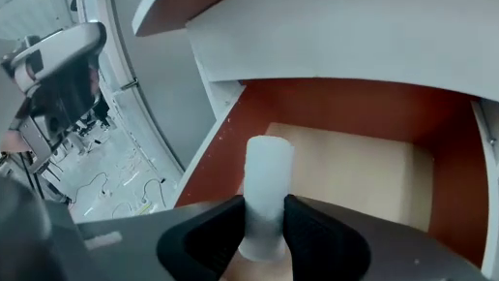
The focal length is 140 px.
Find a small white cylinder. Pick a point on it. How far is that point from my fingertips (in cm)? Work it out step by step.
Where the fingertips would meet: at (256, 195), depth ≈ 10.7 cm
Small white cylinder: at (269, 183), depth ≈ 9.7 cm
Ahead = object depth - fingertip depth = 9.7 - 10.7 = -1.0 cm
Right of the fingertips ≈ 1.0 cm
Down from the fingertips ≈ -1.4 cm
Straight-line distance = √(ahead² + right² + down²) = √((-1.0)² + 1.0² + (-1.4)²) = 2.0 cm
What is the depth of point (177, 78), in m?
0.454
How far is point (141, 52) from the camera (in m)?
0.340
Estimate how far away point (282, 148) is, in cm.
10.1
